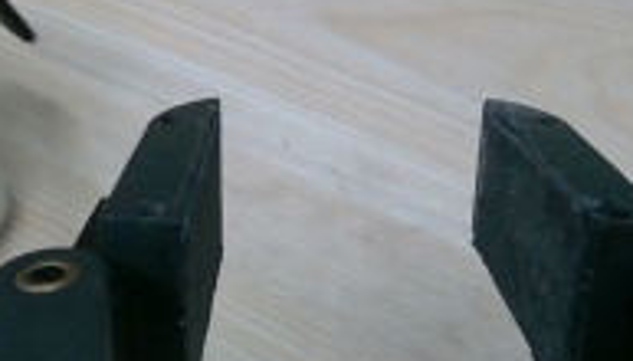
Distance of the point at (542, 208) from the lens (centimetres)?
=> 8.1 centimetres
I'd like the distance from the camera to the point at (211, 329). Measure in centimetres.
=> 16.9 centimetres
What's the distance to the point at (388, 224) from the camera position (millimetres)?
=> 179 millimetres
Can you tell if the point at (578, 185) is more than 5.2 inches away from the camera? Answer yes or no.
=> no
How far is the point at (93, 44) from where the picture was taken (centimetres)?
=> 21.8 centimetres
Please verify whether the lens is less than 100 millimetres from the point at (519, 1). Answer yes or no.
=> no
